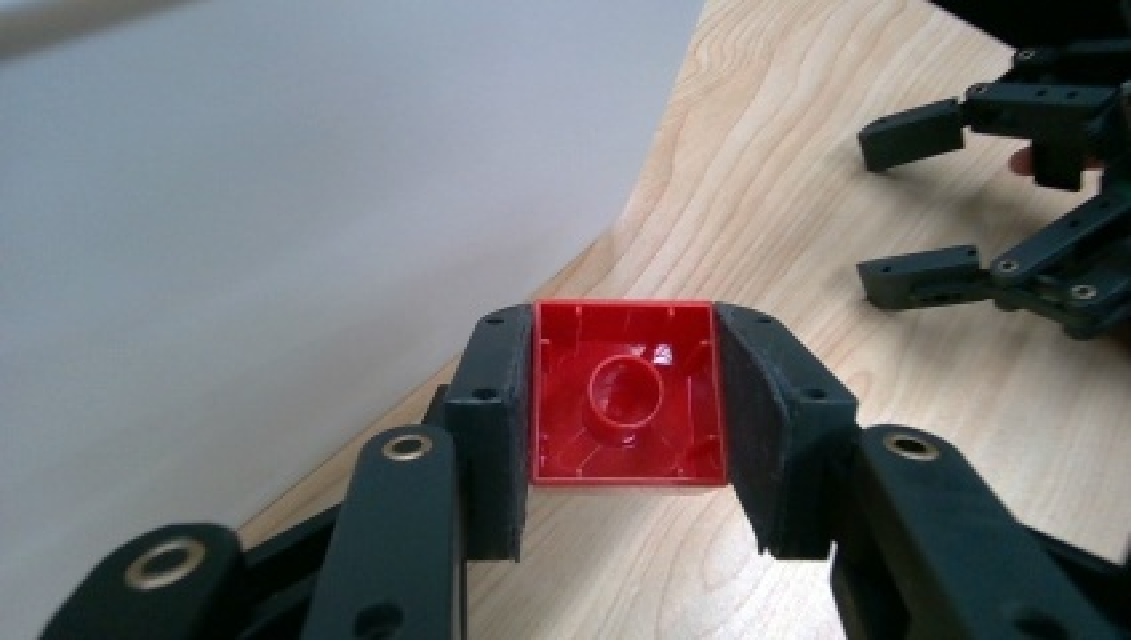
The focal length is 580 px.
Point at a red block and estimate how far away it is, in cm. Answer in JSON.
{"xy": [625, 412], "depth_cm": 10.9}
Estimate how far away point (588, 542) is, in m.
0.173
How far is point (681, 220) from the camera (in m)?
0.242
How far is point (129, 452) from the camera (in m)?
0.096
